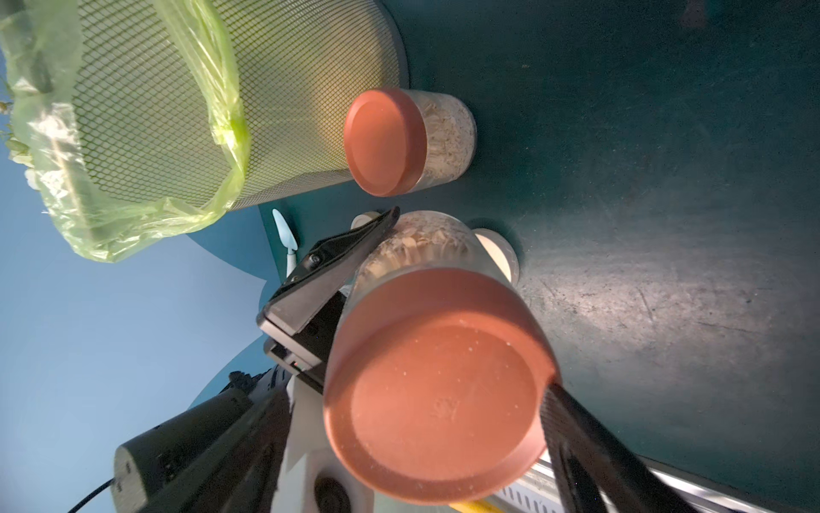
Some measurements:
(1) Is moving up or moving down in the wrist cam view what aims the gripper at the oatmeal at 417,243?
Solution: up
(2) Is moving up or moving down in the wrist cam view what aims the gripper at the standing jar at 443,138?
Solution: up
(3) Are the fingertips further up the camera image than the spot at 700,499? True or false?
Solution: true
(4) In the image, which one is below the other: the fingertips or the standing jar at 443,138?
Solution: the fingertips
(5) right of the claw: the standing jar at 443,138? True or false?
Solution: true
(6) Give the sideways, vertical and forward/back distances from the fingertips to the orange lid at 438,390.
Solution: right by 0.9 centimeters; up by 0.6 centimeters; forward by 0.0 centimeters
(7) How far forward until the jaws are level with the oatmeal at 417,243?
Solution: 5.1 centimeters
